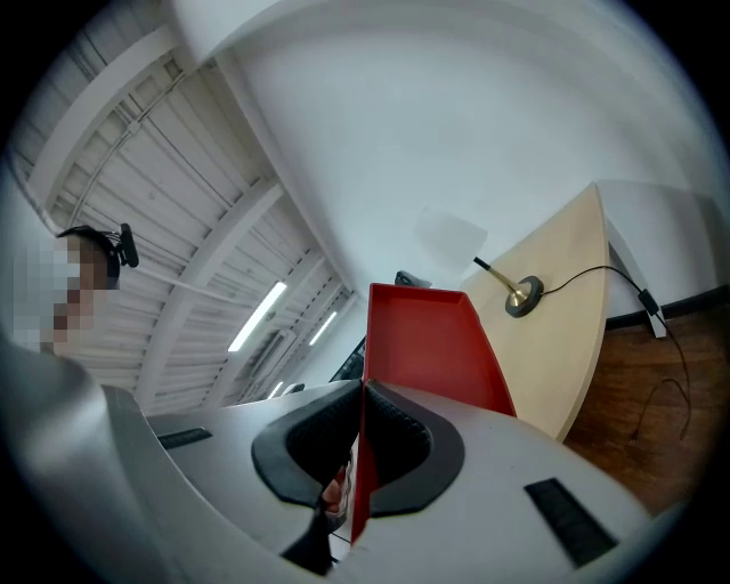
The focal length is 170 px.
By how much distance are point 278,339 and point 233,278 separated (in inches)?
93.54

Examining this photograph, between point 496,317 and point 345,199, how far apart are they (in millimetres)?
1435

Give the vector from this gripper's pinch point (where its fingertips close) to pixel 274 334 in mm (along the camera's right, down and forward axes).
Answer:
(-2383, 1041, 4129)

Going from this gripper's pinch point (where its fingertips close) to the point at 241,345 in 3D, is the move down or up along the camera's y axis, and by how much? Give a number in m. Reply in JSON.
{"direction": "down", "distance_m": 0.714}

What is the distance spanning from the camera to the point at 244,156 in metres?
1.33

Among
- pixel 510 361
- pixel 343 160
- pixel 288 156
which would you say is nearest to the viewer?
pixel 510 361

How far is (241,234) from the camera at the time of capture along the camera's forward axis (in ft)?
5.30

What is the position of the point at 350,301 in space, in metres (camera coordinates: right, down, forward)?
(-0.449, 0.267, 5.685)

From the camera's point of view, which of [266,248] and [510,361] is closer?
[510,361]

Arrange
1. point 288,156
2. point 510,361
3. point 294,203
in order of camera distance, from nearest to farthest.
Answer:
point 510,361 < point 288,156 < point 294,203

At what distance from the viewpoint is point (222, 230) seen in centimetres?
151.1

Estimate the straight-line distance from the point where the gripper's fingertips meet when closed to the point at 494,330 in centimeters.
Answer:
58.4

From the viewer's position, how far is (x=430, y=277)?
1649 mm

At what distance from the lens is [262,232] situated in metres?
2.21

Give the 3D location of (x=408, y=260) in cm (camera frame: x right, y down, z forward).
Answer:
(43.7, -32.4, 165.2)

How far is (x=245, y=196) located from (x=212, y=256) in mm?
766

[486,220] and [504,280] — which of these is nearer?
[504,280]

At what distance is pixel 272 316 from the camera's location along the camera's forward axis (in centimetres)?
265.2

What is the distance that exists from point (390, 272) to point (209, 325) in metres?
2.96

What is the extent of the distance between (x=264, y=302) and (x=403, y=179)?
2.21 m

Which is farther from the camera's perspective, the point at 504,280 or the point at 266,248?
the point at 266,248

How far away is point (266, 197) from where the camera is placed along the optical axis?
1.60m

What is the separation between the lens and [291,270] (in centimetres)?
336.1

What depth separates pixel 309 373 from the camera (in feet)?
17.35

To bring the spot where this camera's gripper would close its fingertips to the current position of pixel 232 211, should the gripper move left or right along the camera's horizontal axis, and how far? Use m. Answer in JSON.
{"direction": "left", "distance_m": 1.485}

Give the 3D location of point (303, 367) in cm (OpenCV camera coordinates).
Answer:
(-200.0, 246.3, 531.5)

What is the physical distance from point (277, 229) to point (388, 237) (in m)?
1.85
